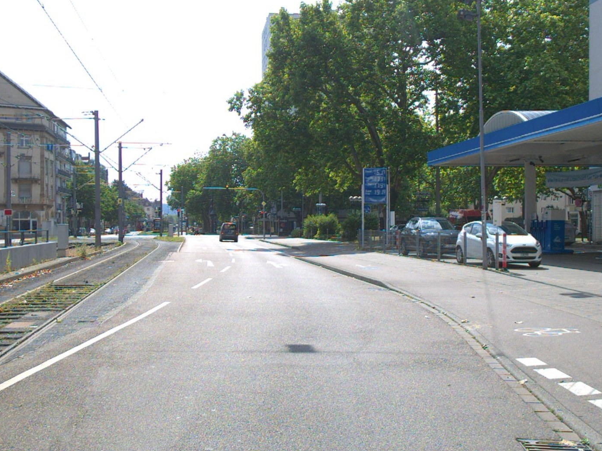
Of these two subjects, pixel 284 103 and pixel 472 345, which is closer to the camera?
pixel 472 345

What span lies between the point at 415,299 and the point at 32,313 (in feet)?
25.6

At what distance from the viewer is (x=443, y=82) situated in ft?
160

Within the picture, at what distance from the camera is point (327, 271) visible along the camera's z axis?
80.0ft

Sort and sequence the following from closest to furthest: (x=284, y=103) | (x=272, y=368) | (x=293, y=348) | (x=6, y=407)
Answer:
(x=6, y=407)
(x=272, y=368)
(x=293, y=348)
(x=284, y=103)

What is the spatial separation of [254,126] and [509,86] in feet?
63.5

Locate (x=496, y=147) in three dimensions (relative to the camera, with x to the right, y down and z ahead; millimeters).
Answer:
(7964, -3029, 28858)

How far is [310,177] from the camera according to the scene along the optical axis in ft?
211

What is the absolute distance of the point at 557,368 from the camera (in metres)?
7.94

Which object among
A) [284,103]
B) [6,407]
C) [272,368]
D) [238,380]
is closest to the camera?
[6,407]

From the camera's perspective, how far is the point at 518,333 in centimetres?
1034

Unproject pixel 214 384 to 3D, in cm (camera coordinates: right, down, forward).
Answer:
(-85, 149, 687)

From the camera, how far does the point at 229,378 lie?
7.20 meters

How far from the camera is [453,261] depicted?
80.8 ft

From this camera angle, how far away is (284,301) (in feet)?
46.7

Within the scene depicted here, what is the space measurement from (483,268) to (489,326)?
420 inches

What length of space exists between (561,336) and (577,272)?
11121 millimetres

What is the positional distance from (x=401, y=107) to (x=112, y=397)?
5078 cm

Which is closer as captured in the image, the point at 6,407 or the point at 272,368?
the point at 6,407

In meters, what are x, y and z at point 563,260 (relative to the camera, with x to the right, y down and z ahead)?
(9.60, 1.22, 25.92)

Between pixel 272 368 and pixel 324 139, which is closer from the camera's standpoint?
pixel 272 368

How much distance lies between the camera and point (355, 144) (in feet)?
191

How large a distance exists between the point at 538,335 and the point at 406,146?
40.9 metres
